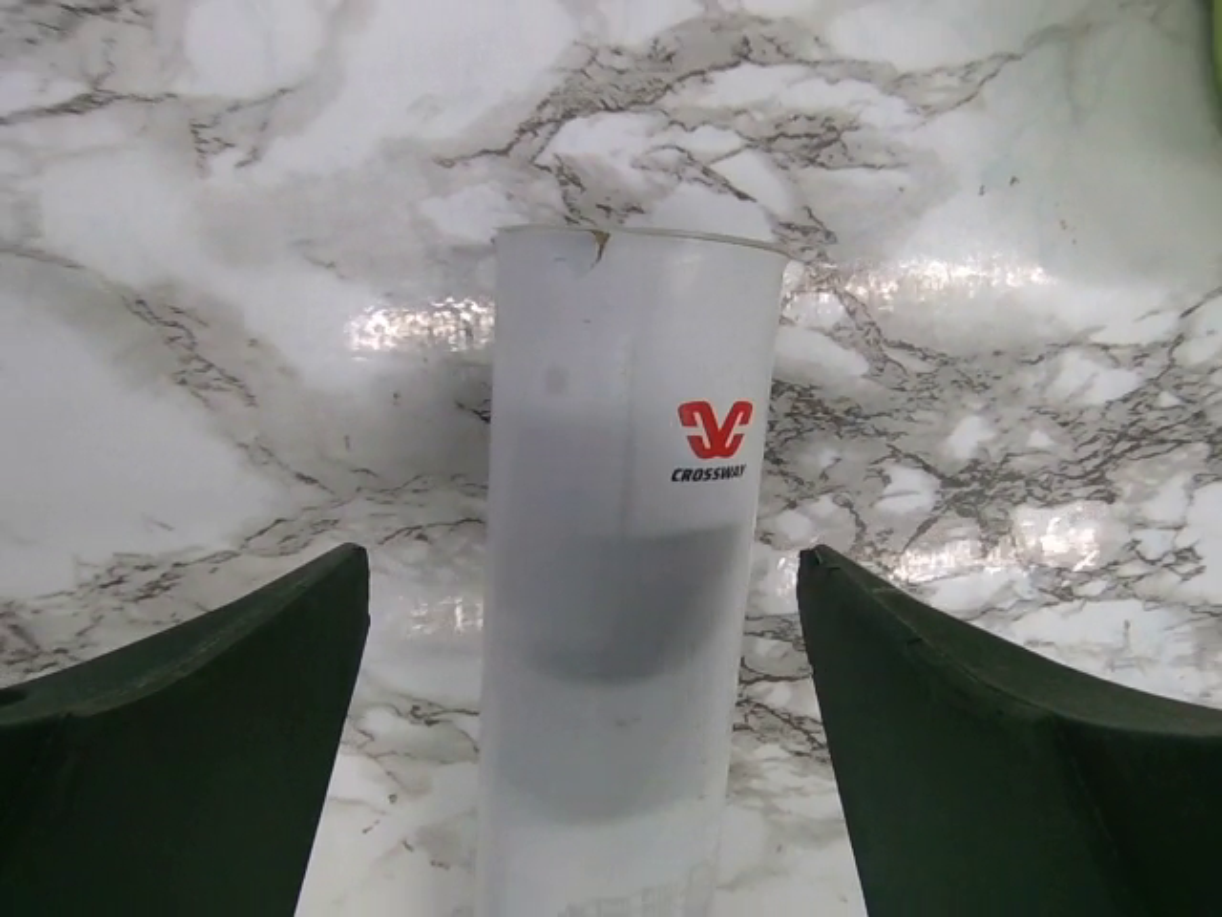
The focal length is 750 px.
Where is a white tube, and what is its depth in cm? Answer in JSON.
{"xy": [631, 574], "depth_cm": 15.5}
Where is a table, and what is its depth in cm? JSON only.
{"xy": [231, 289], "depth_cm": 19.9}
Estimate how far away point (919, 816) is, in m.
0.092
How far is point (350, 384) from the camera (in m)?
0.207
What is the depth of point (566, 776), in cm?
16.6
